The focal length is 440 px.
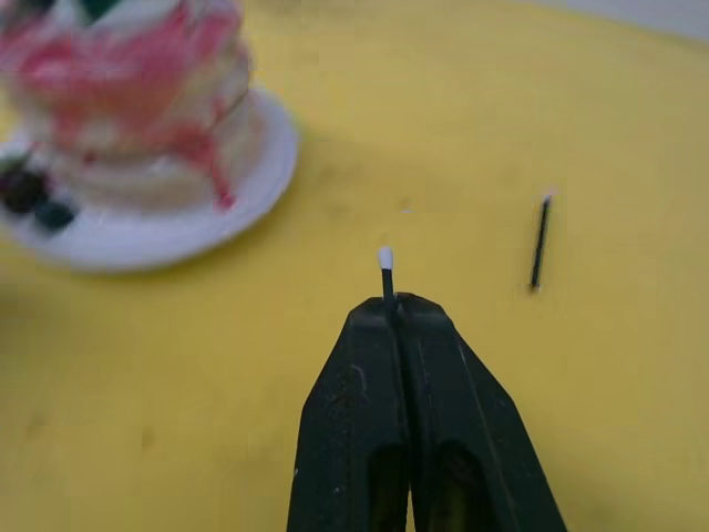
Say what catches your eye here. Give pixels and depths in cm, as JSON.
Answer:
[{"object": "match", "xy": [387, 274], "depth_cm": 11.6}]

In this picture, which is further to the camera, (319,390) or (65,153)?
(65,153)

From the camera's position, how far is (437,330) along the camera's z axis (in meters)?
0.078

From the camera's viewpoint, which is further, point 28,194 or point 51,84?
point 28,194

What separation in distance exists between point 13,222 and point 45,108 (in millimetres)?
53

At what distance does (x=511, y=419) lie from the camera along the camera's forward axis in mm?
64

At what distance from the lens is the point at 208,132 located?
0.146 m

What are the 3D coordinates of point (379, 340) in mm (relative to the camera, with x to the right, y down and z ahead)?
(4, 13, 74)

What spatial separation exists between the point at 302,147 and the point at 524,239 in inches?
4.25

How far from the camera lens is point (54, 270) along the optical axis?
0.517 ft

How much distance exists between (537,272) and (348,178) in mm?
89

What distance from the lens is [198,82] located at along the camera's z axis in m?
0.134

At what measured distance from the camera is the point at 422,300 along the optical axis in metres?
0.091

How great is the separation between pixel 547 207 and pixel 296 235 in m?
0.106

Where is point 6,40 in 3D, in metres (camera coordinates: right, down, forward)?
(-0.100, -0.065, 0.121)

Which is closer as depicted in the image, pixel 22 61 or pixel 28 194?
pixel 22 61

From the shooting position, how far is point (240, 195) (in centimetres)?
16.3

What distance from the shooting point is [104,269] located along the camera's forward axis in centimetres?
15.8
